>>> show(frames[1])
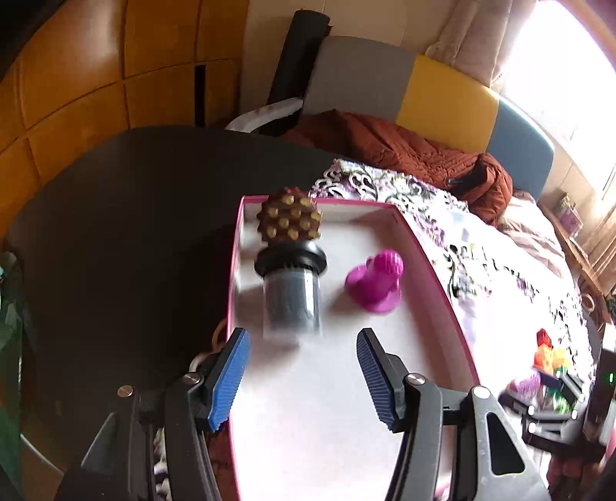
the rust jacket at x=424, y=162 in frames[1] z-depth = 58 cm
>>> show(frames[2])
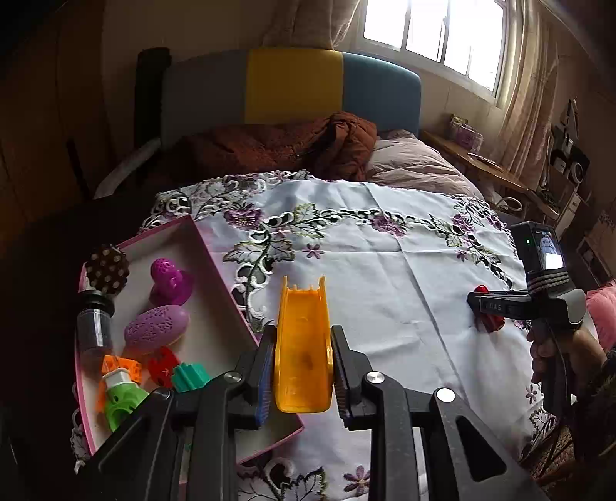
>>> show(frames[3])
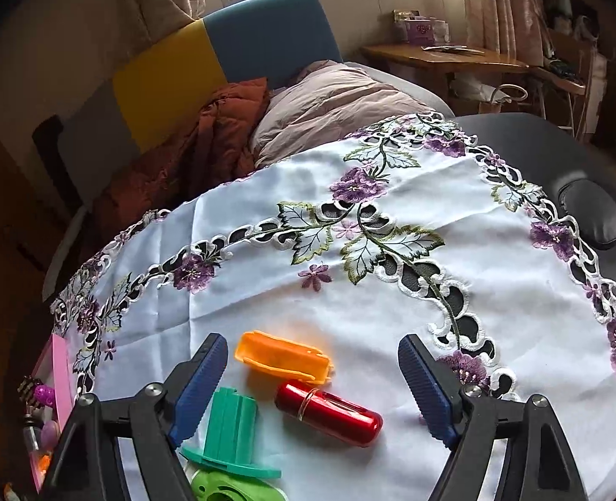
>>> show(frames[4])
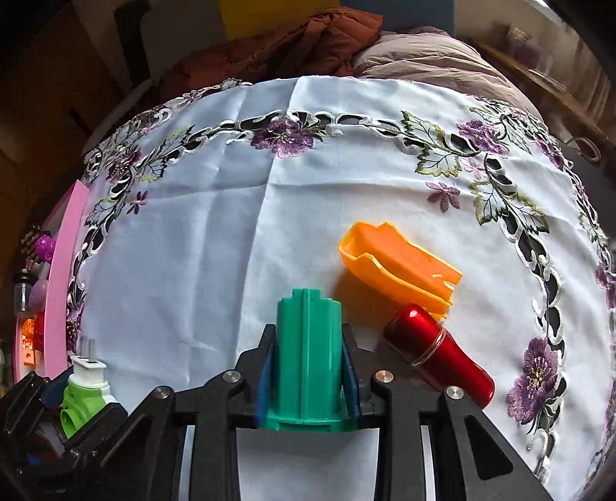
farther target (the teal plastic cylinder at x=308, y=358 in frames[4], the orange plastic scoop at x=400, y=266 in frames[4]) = The orange plastic scoop
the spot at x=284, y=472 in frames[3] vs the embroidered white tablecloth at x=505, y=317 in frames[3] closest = The spot at x=284, y=472 in frames[3]
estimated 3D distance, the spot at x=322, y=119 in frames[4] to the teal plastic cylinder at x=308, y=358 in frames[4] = 21 cm
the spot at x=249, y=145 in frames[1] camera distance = 40 cm
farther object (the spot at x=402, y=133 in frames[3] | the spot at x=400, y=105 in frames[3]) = The spot at x=400, y=105 in frames[3]
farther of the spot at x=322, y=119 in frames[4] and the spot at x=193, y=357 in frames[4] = The spot at x=322, y=119 in frames[4]
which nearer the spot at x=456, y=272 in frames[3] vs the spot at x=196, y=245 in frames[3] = The spot at x=456, y=272 in frames[3]
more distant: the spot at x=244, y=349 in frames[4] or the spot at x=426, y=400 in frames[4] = The spot at x=244, y=349 in frames[4]
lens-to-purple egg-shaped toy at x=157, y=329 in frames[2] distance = 18 cm
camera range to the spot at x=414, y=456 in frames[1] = 4 cm
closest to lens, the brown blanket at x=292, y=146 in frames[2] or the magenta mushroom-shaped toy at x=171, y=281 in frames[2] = The magenta mushroom-shaped toy
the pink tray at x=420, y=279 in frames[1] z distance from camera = 23 cm
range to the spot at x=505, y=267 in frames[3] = 18 cm
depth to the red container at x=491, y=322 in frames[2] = 24 cm
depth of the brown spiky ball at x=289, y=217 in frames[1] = 21 cm
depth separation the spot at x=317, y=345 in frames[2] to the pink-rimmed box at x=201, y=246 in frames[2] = 18 cm
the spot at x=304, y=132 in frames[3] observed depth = 45 cm
